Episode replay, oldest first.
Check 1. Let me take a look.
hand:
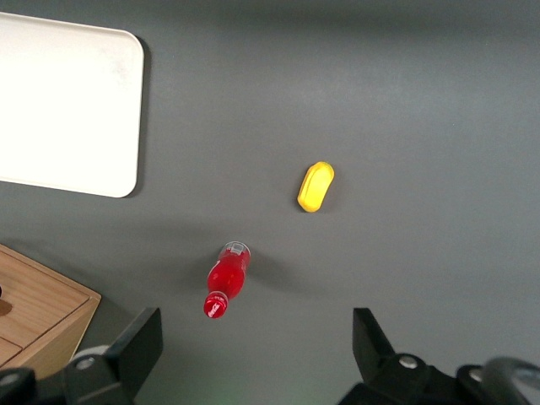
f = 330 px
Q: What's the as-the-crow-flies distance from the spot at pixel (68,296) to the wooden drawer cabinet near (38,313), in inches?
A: 2.3 inches
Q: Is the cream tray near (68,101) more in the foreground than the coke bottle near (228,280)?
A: no
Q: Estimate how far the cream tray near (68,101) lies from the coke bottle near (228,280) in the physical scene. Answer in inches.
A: 15.6 inches
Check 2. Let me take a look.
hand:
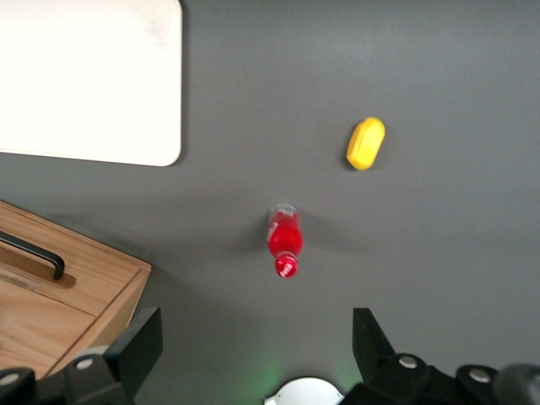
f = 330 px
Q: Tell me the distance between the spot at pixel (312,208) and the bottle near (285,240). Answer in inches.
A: 5.7 inches
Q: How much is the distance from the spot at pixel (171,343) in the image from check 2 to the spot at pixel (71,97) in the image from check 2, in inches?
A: 19.2 inches
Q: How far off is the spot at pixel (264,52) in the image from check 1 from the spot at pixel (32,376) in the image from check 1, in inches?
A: 20.1 inches
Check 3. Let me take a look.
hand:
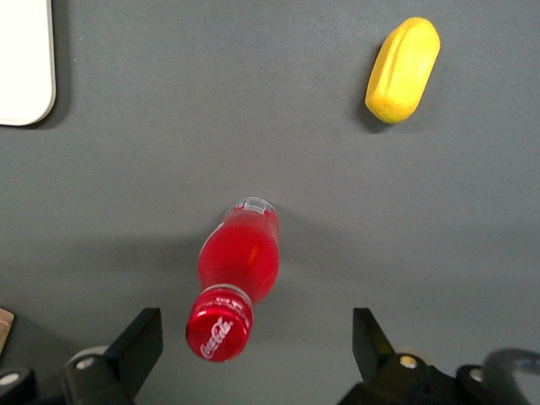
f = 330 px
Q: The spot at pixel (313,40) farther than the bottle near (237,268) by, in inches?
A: 4.5 inches
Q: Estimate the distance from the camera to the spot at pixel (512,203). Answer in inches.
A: 12.3 inches
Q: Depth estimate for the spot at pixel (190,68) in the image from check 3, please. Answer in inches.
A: 11.3 inches
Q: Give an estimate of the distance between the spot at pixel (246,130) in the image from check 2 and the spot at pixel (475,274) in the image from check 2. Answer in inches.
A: 19.9 inches
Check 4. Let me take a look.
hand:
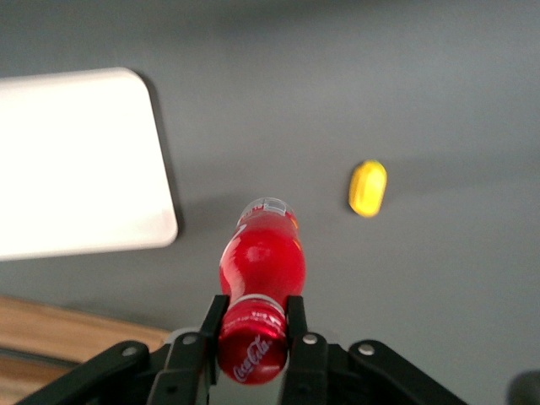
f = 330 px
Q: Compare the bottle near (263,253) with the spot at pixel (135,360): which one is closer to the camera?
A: the spot at pixel (135,360)
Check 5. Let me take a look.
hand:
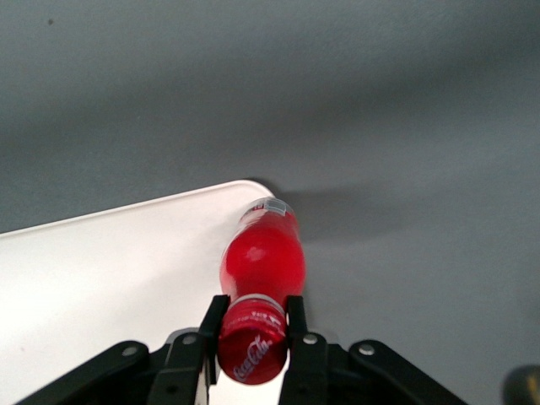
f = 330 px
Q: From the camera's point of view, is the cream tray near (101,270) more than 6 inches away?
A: yes
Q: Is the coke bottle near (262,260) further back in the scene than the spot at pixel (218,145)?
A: no
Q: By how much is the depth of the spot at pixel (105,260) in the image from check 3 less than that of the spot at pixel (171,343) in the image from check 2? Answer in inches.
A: 13.2 inches
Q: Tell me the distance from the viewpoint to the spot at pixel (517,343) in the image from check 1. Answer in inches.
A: 23.7 inches
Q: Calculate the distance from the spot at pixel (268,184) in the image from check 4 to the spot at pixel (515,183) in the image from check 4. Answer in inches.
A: 15.4 inches
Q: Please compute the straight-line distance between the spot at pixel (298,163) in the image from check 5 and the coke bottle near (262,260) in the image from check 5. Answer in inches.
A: 6.3 inches
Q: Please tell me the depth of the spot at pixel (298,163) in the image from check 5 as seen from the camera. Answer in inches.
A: 12.1 inches
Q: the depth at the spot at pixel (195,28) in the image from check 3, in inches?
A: 11.1 inches
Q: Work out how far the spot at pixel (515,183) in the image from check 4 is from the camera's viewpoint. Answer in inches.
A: 20.1 inches
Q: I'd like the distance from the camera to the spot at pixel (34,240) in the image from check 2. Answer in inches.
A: 20.3 inches
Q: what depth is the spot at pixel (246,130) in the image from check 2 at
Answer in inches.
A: 21.0 inches
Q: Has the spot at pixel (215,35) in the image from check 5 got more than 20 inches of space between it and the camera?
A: no
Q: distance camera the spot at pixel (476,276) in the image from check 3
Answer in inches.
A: 12.8 inches
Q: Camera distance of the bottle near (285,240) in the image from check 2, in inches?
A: 17.5 inches
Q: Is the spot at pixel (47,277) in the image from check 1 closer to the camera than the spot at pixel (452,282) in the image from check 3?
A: no
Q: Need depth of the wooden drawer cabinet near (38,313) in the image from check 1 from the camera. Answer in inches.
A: 19.2 inches
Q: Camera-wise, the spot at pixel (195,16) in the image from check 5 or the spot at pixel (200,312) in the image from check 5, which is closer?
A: the spot at pixel (195,16) in the image from check 5
